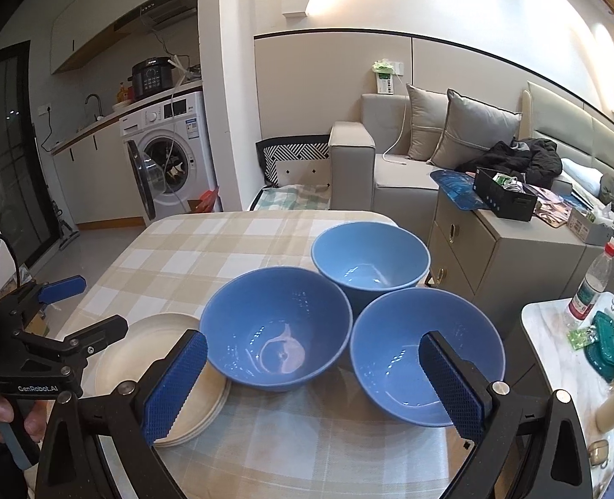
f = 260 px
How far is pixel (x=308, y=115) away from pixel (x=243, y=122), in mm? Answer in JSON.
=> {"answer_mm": 462}
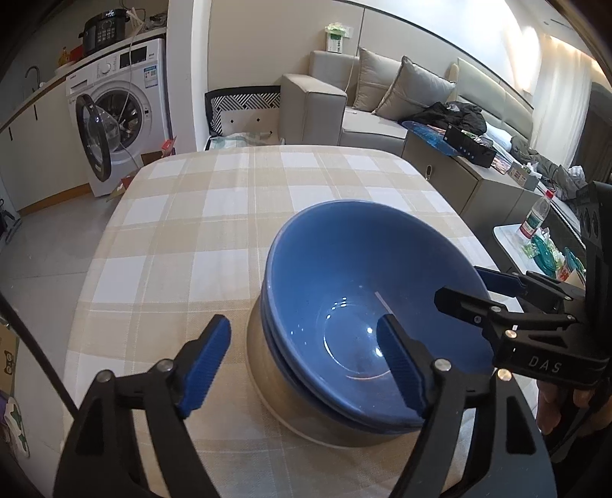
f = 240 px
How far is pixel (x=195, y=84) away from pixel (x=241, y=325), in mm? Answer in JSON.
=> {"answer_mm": 1267}
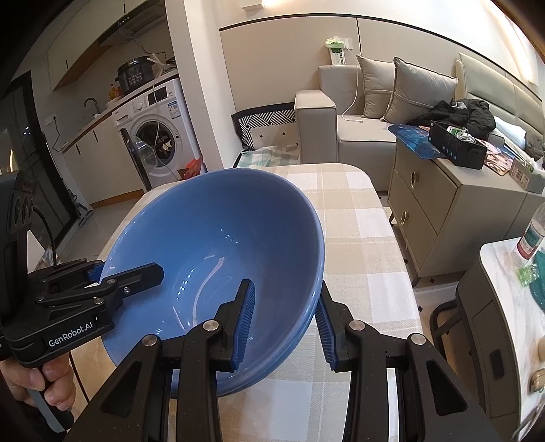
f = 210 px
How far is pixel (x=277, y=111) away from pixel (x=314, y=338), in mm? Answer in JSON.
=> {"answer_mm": 1653}
